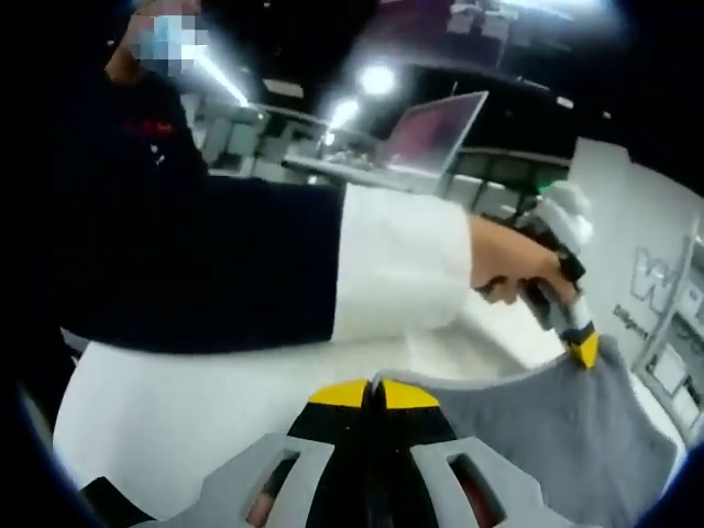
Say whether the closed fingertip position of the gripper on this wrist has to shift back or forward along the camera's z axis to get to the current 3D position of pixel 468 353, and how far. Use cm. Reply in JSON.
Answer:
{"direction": "forward", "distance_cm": 9.5}

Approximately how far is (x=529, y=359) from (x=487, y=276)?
0.180 meters

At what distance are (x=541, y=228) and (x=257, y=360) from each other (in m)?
0.262

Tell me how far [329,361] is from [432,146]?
42.1 cm

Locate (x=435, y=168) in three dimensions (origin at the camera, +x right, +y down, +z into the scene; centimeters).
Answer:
(12.3, -18.5, 37.2)

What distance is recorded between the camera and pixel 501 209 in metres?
3.164

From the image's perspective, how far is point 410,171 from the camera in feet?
1.445

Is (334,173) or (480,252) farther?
(334,173)

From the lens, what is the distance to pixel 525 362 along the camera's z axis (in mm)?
237

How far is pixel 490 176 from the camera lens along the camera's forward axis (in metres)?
3.357

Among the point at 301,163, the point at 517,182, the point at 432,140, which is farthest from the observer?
the point at 517,182

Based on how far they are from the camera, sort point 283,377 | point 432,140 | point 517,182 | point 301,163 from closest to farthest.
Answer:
point 283,377
point 301,163
point 432,140
point 517,182

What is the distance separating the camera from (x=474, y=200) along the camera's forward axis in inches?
144.17

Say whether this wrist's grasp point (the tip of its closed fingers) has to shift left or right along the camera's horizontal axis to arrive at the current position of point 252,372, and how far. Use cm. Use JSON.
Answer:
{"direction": "left", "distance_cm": 8.1}

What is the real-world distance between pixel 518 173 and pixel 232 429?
159.29 inches

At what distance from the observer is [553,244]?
0.162 metres

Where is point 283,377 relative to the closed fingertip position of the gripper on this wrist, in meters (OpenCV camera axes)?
(-0.062, 0.009, 0.001)

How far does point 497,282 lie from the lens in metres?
0.194

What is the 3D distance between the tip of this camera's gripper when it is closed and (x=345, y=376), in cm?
3.6

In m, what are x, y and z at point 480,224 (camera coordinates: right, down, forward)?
(0.088, -0.038, 0.162)

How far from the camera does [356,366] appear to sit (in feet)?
0.530

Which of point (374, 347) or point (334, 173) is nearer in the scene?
point (374, 347)

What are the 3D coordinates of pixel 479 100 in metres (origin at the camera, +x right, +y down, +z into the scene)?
(0.206, -0.314, 0.301)

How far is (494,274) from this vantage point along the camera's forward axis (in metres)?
0.178

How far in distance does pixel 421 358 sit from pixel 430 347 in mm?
24

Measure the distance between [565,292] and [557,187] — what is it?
0.103 metres

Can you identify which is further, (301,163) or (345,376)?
(301,163)
